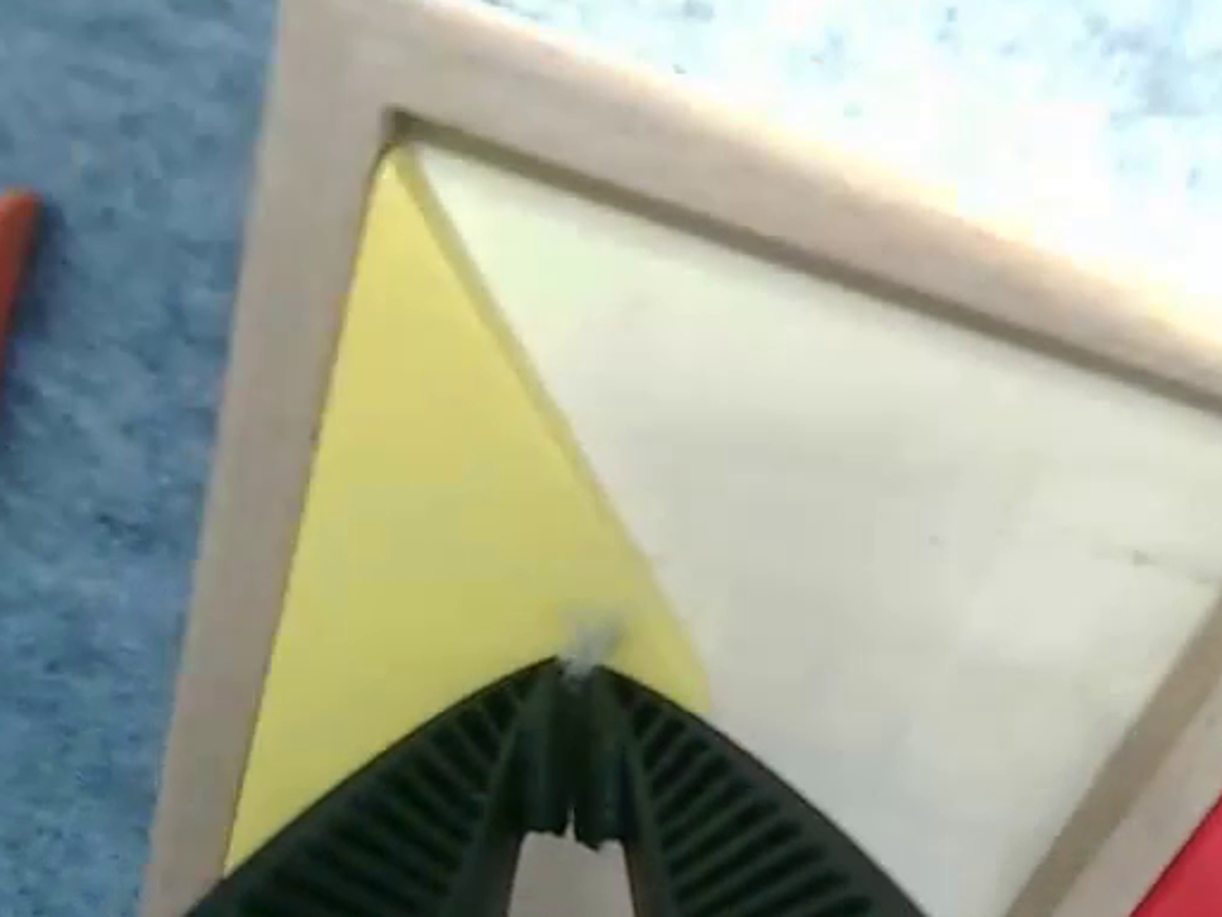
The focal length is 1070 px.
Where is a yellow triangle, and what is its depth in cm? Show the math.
Position in the image: (458, 541)
Opposite edges: (305, 506), (654, 581)
Size in pixels = √((654 - 305)² + (581 - 506)²) = 357 px
Actual size ≈ 3.7 cm
Distance from the camera = focal length × actual size / size in pixels = 1070 × 3.7 / 357 = 11.1 cm
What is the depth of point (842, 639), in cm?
11.9
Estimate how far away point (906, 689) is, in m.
0.123
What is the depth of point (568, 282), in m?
0.100
